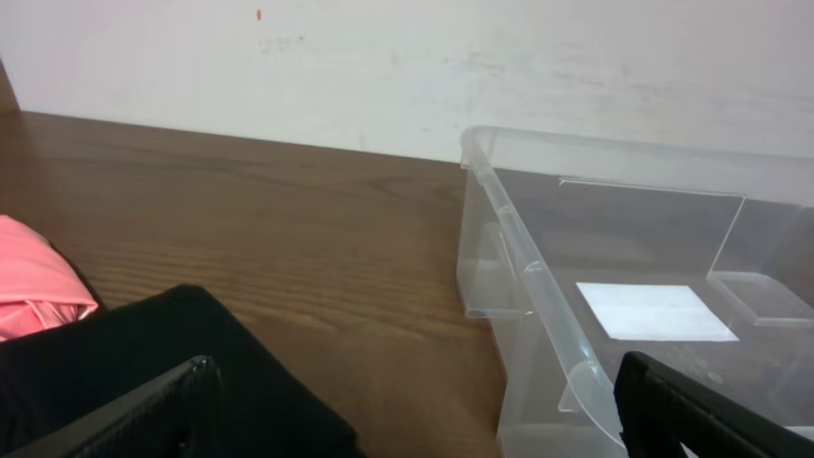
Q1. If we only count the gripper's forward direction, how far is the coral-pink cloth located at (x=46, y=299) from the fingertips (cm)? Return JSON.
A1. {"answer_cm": 14.8}

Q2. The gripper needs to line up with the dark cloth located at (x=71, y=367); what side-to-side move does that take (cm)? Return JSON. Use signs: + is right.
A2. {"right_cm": -17.2}

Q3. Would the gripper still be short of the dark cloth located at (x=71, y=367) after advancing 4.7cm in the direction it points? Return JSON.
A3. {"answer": true}

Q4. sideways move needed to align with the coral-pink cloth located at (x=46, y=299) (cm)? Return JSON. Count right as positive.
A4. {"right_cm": -23.7}

